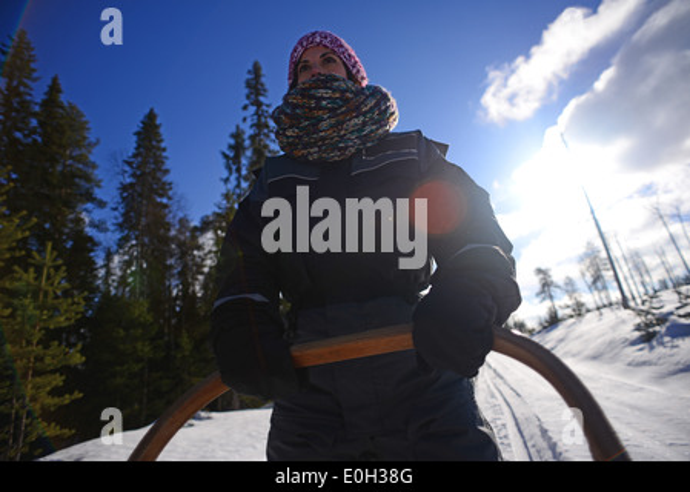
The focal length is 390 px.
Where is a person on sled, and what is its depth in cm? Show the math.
Location: (360, 277)
Opposite edges: (323, 31), (388, 458)
Apparent size = √((388 - 323)² + (458 - 31)²) = 432 px
Real size ≈ 90.5 cm
Depth = focal length × real size / apparent size = 390 × 90.5 / 432 = 81.7 cm
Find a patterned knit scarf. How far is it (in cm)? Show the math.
Location: (332, 119)
Opposite edges: (277, 128), (397, 108)
Apparent size = √((397 - 277)² + (128 - 108)²) = 122 px
Real size ≈ 29.4 cm
Depth = focal length × real size / apparent size = 390 × 29.4 / 122 = 94.0 cm
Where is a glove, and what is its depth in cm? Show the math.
Location: (455, 326)
Opposite edges: (451, 369), (460, 277)
Apparent size = √((460 - 451)² + (369 - 277)²) = 92 px
Real size ≈ 14.9 cm
Depth = focal length × real size / apparent size = 390 × 14.9 / 92 = 63.2 cm
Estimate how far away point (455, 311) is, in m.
0.618
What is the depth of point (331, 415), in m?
0.746
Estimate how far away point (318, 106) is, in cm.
93.6
